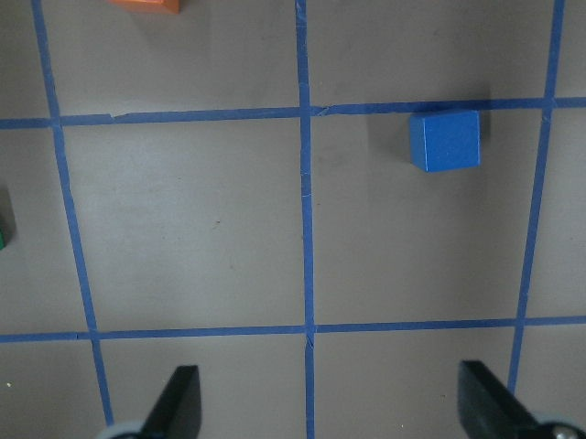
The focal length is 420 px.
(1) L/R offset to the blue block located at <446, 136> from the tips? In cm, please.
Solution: My estimate is 12.0 cm to the right.
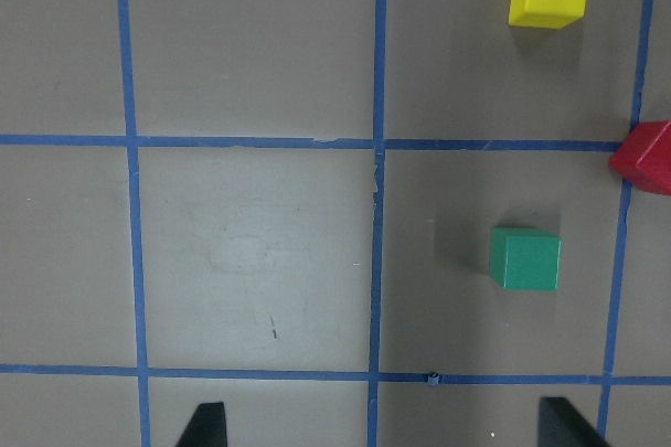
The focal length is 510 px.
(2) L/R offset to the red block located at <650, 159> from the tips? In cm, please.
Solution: My estimate is 25.9 cm to the right.
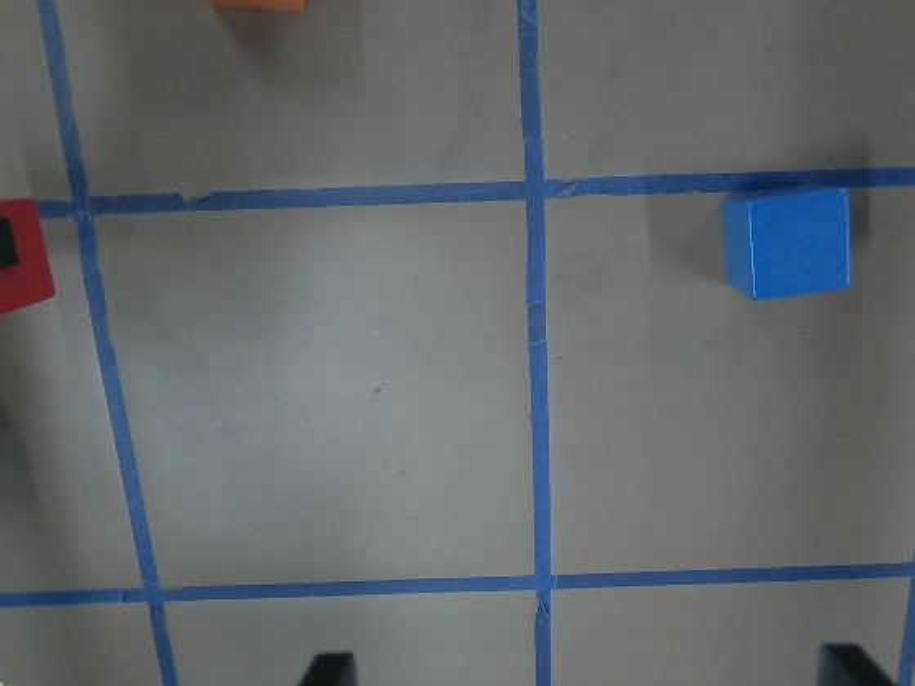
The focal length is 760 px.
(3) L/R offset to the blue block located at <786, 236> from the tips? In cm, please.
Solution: My estimate is 11.4 cm to the right.
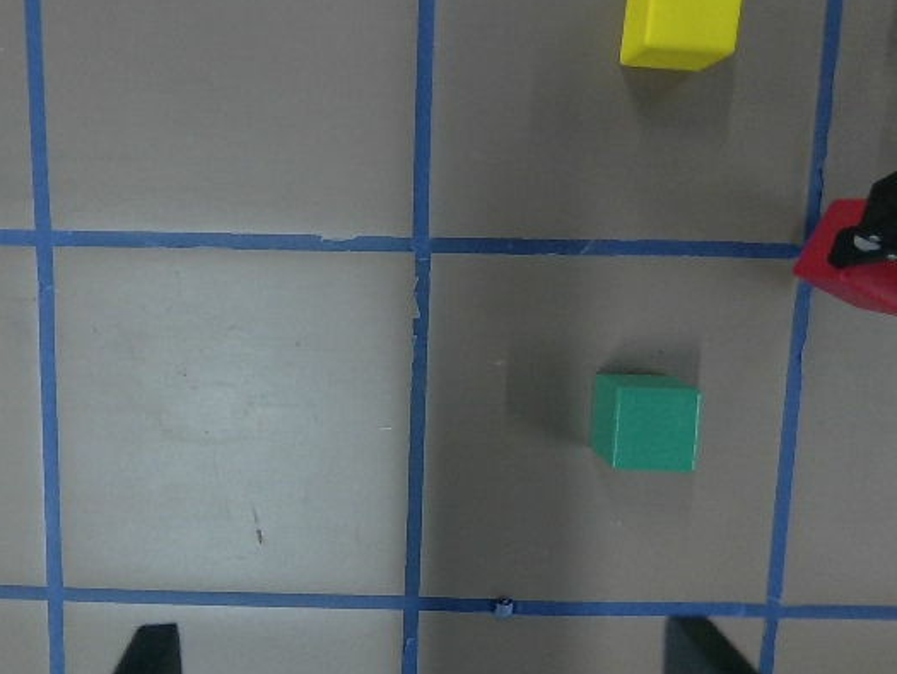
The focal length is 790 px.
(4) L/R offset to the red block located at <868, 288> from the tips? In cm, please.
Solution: My estimate is 26.3 cm to the right.
